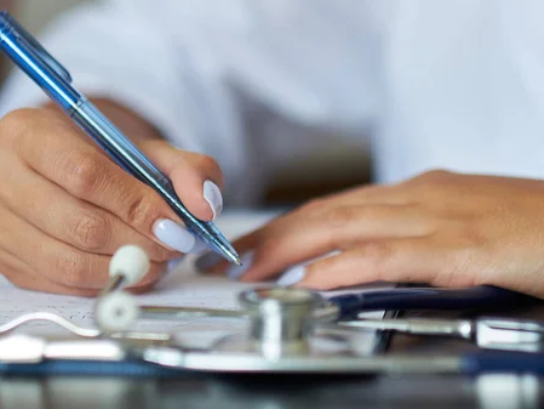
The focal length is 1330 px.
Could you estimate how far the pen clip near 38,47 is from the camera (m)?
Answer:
0.535 meters.
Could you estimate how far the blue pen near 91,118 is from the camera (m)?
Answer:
0.535 meters.
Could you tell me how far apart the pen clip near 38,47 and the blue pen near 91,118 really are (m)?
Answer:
0.035 meters.
